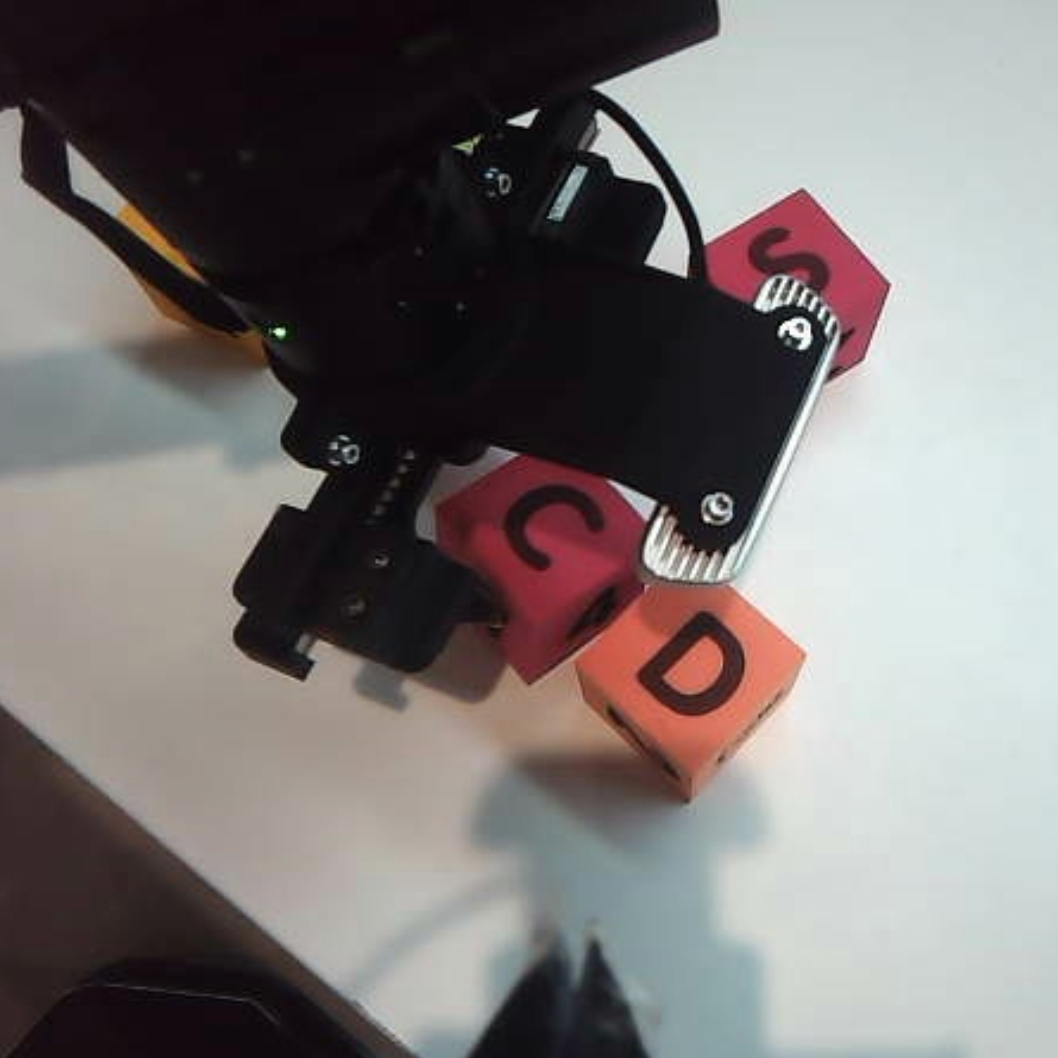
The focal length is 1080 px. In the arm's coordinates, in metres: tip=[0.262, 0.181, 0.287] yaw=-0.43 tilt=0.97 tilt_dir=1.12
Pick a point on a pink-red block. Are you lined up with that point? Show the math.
Pink-red block: pixel (790, 238)
Where the gripper would land if lowered straight down: (627, 1011)
Error right in the image ~ 0.049 m
Error up in the image ~ 0.249 m
Image right, in the arm's axes = (cos(yaw), sin(yaw)) = (cos(-0.43), sin(-0.43)) = (0.909, -0.417)
Image up, in the arm's axes = (-sin(yaw), cos(yaw)) = (0.417, 0.909)
Move = error right * image right + error up * image up = 0.049 * (0.909, -0.417) + 0.249 * (0.417, 0.909) = (0.148, 0.206) m
New position = tip + move = (0.262, 0.181) + (0.148, 0.206) = (0.410, 0.387) m
Length of the move = sqrt(0.148**2 + 0.206**2) = 0.254 m
Lined up (within 0.02 m)? 0.254 >= 0.02, so no
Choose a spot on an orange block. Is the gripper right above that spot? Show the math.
Orange block: pixel (690, 669)
Where the gripper would land if lowered straight down: (627, 1011)
Error right in the image ~ 0.016 m
Error up in the image ~ 0.094 m
Image right, in the arm's axes = (cos(yaw), sin(yaw)) = (cos(-0.43), sin(-0.43)) = (0.909, -0.417)
Image up, in the arm's axes = (-sin(yaw), cos(yaw)) = (0.417, 0.909)
Move = error right * image right + error up * image up = 0.016 * (0.909, -0.417) + 0.094 * (0.417, 0.909) = (0.054, 0.079) m
New position = tip + move = (0.262, 0.181) + (0.054, 0.079) = (0.316, 0.260) m
Length of the move = sqrt(0.054**2 + 0.079**2) = 0.096 m
Lined up (within 0.02 m)? 0.096 >= 0.02, so no
